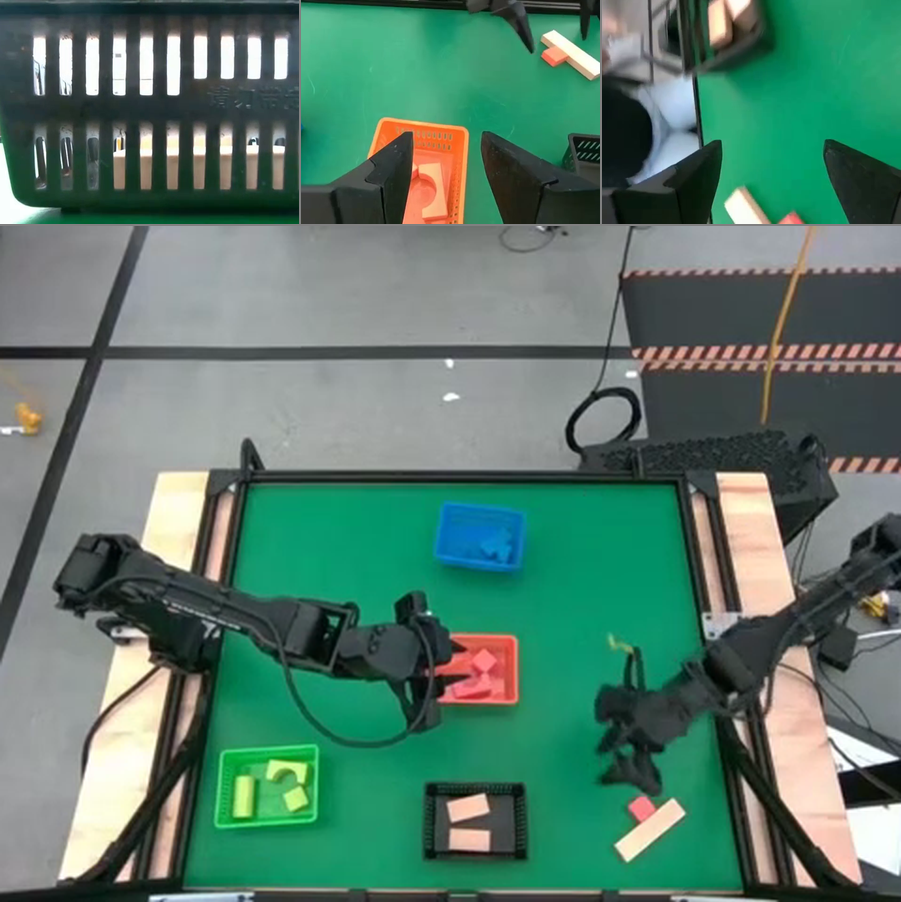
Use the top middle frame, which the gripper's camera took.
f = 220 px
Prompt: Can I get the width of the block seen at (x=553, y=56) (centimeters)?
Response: about 3.6 cm

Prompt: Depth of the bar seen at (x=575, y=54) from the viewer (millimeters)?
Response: about 374 mm

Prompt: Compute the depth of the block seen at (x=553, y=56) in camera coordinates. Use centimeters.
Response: about 37.6 cm

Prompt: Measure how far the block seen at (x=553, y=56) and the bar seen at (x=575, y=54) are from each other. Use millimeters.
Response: about 38 mm

